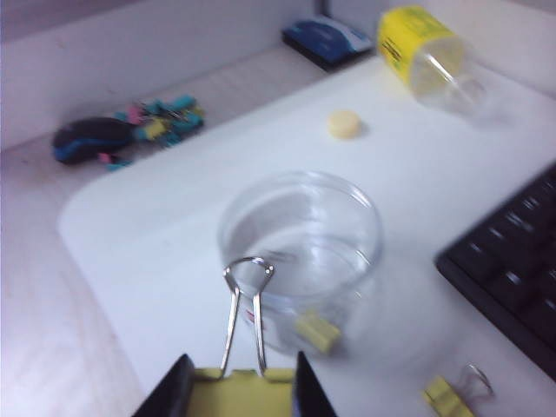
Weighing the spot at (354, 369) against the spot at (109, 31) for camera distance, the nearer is the spot at (354, 369).
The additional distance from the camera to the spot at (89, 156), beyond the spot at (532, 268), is 25 cm.
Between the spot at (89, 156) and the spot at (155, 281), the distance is 28 cm.
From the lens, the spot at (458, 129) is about 39 cm away.
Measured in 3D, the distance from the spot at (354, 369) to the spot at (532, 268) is 13 cm.
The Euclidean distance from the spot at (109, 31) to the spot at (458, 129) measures 45 cm.
